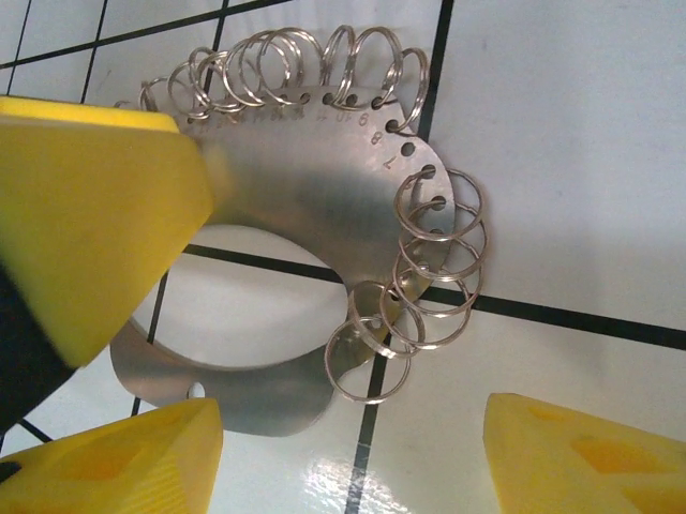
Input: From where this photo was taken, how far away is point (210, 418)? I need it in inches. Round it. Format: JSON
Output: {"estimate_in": 3}
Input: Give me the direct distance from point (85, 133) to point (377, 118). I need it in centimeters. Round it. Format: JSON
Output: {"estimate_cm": 9}
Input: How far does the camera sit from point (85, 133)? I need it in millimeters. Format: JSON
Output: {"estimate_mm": 56}
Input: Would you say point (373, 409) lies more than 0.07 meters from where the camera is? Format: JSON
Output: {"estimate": true}
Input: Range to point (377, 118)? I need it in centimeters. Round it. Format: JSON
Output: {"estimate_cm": 13}
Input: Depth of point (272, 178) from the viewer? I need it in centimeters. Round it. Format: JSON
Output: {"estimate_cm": 15}
